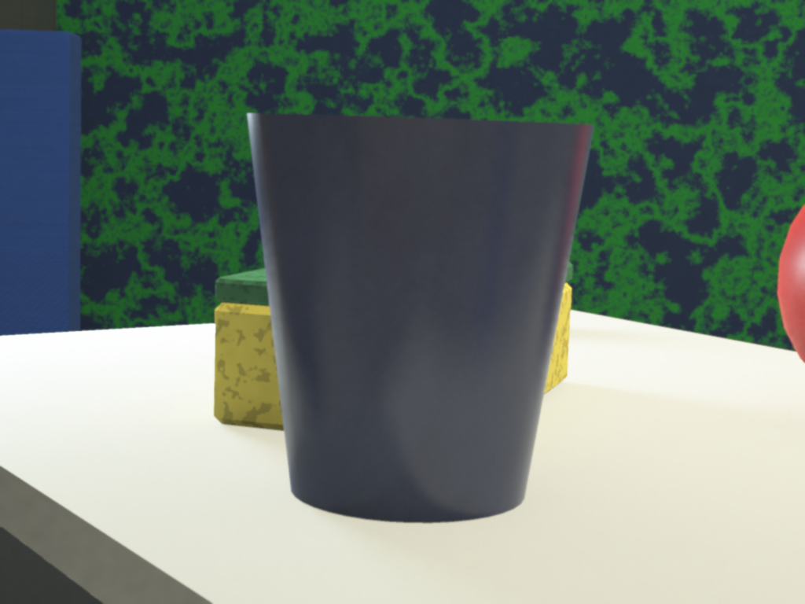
**Question:** At what distance from the camera does the cup at (x=414, y=303) appear?
**Answer:** 9.9 in.

**Question:** Kindly provide the distance between pixel (x=455, y=333) and the cup at (x=414, y=303).
**Answer:** 0.4 in.

**Question:** How far from the camera would you say pixel (x=17, y=182) is?
**Answer:** 98.8 in.

**Question:** Next, the distance between pixel (x=421, y=243) and pixel (x=293, y=284).
**Answer:** 1.1 in.

**Question:** Pixel (x=245, y=487) or pixel (x=788, y=224), which one's closer?
**Answer:** Pixel (x=245, y=487).

**Question:** camera to pixel (x=455, y=333) longer than camera to pixel (x=89, y=365)? (yes/no)
**Answer:** No.

**Question:** What depth would a depth sensor at the camera report for pixel (x=293, y=284)?
**Answer:** 10.3 in.

**Question:** From where this photo was taken, how far away is pixel (x=421, y=243)?
**Answer:** 9.8 in.

